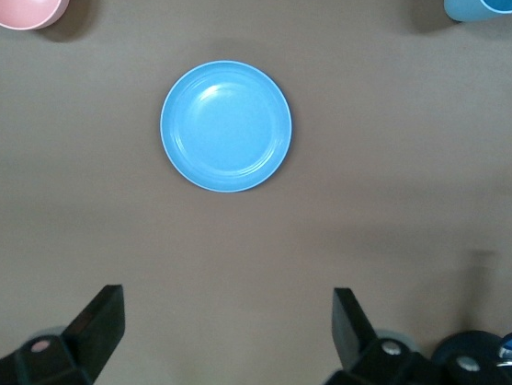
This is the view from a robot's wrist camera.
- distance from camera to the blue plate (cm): 55.0
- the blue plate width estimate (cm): 19.9
